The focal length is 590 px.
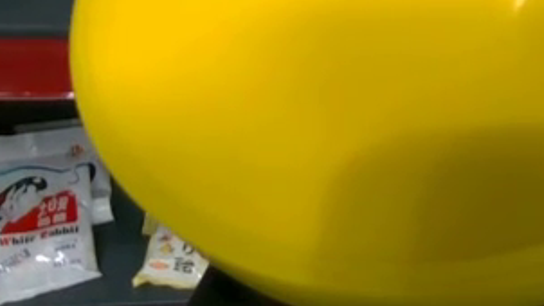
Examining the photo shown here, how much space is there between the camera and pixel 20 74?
414 mm

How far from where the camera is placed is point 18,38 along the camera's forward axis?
40.7cm

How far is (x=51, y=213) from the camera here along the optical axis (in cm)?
77.6

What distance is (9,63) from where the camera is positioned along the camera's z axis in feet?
1.352

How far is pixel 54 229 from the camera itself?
768 mm

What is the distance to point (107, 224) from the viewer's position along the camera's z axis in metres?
0.802

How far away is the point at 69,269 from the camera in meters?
0.755

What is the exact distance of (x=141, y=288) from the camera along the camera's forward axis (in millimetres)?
748

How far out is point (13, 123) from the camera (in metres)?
0.915

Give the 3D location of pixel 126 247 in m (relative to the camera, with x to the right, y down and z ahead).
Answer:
(-0.178, 0.120, 0.783)
